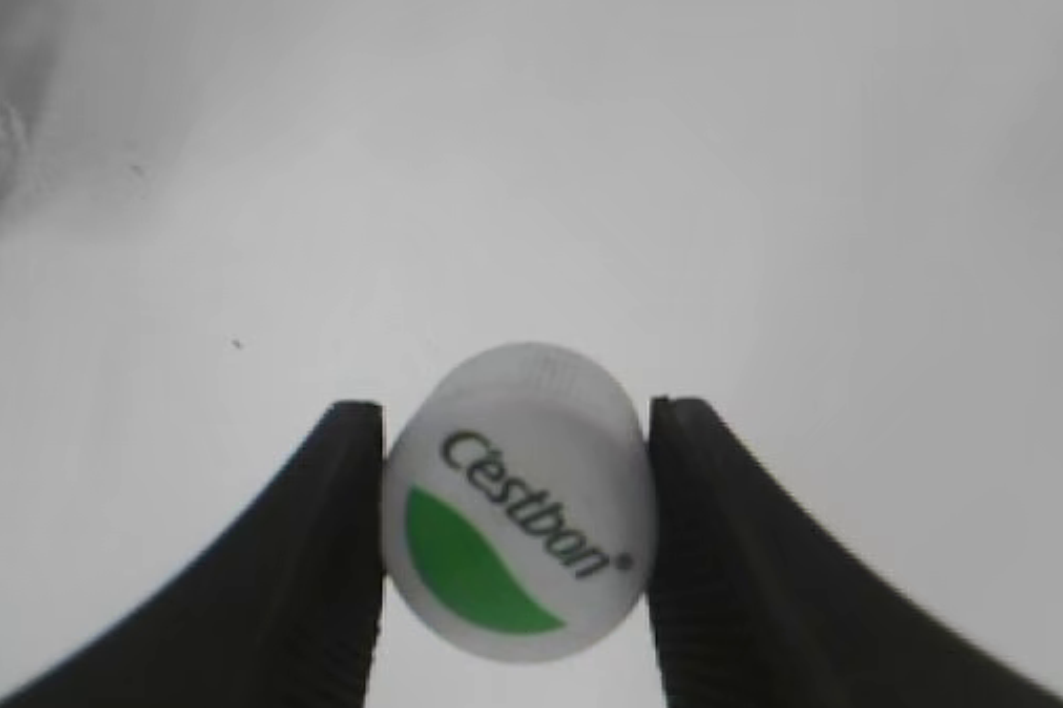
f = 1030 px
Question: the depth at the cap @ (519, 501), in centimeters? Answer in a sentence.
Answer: The depth of the cap @ (519, 501) is 10.7 centimeters.

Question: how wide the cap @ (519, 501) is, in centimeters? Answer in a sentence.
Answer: The cap @ (519, 501) measures 2.9 centimeters across.

